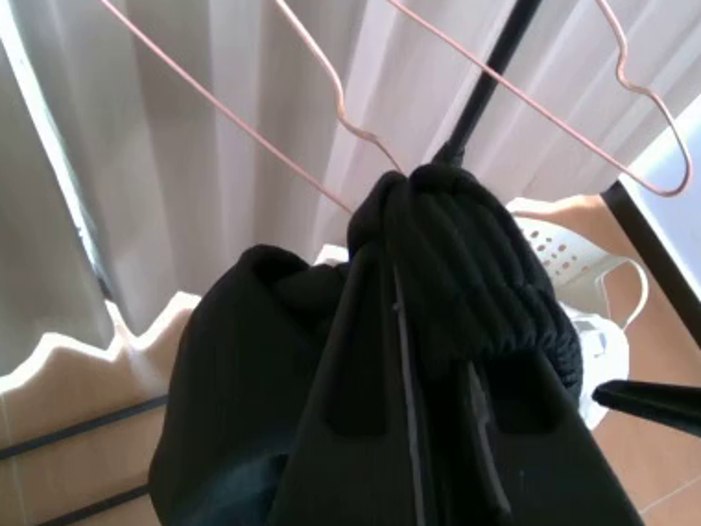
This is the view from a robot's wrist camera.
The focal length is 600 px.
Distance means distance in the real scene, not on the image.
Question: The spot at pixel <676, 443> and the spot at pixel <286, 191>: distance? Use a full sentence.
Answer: The segment joining the spot at pixel <676, 443> and the spot at pixel <286, 191> has a length of 116.1 cm.

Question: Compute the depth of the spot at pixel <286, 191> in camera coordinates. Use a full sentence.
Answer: Relative to the camera, the spot at pixel <286, 191> sits at a depth of 116.1 cm.

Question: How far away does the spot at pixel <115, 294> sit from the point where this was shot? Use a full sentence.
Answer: Measured from the camera, the spot at pixel <115, 294> is 116.0 cm away.

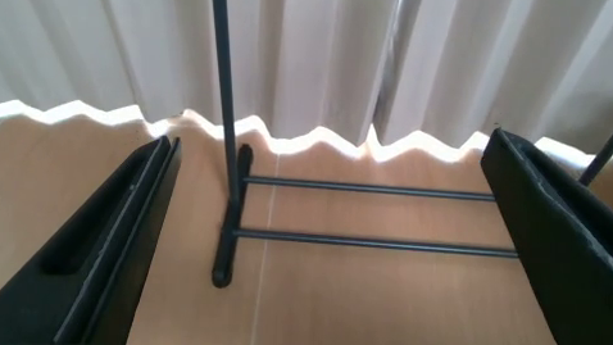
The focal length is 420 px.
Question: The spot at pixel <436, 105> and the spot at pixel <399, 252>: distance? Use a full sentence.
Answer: The segment joining the spot at pixel <436, 105> and the spot at pixel <399, 252> has a length of 41.3 cm.

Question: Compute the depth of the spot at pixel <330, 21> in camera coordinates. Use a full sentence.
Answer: Relative to the camera, the spot at pixel <330, 21> sits at a depth of 96.0 cm.

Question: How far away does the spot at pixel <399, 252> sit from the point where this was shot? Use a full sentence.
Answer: Measured from the camera, the spot at pixel <399, 252> is 98.0 cm away.

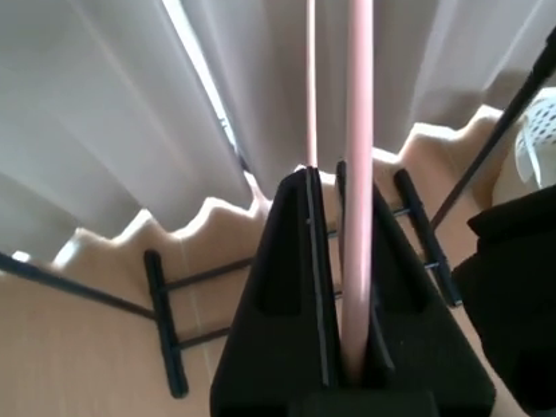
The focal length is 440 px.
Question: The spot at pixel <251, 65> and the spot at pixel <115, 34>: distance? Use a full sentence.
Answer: The segment joining the spot at pixel <251, 65> and the spot at pixel <115, 34> has a length of 22.8 cm.

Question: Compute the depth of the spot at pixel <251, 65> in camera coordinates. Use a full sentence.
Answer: Relative to the camera, the spot at pixel <251, 65> sits at a depth of 76.3 cm.

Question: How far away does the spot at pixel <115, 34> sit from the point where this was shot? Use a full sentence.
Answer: Measured from the camera, the spot at pixel <115, 34> is 63.2 cm away.

